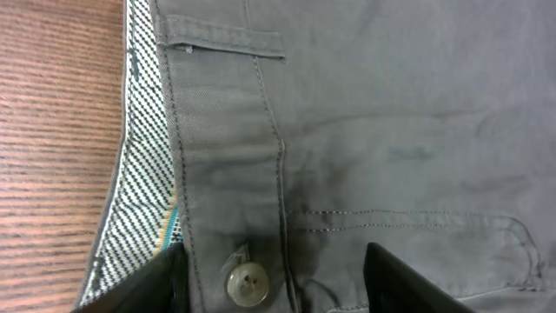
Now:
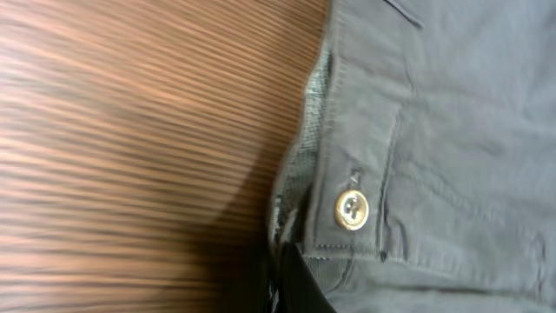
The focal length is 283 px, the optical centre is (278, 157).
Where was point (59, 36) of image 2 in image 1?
out of view
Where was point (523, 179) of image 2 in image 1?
[476, 143]
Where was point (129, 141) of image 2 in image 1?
out of view
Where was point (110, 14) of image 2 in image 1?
out of view
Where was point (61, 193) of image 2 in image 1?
out of view
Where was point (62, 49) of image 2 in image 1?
out of view
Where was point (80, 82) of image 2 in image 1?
out of view
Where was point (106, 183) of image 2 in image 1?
out of view
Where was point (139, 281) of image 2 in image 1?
out of view
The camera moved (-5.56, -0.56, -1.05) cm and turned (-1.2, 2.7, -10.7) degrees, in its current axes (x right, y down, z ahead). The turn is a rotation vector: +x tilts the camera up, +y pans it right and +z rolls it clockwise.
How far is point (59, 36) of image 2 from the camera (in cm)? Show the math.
In image 1: out of view, so can't triangulate
Depth by eye: about 7.4 cm
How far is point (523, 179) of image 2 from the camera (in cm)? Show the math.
In image 1: (476, 143)
Lens distortion: small
Corrected for the turn = (476, 143) rotated by (1.2, -2.7, 10.7) degrees = (457, 172)
Shift in x = 457 - 523 = -66 px
Pixels from centre = 457 - 278 = 179 px
Depth = (focal length * move right - pixels from centre * move ahead) / shift = (283 * (-5.56) - 179 * (-1.05)) / (-66) = (-1573.48 - (-187.95)) / (-66) = -1385.53 / (-66) = 21.0 cm
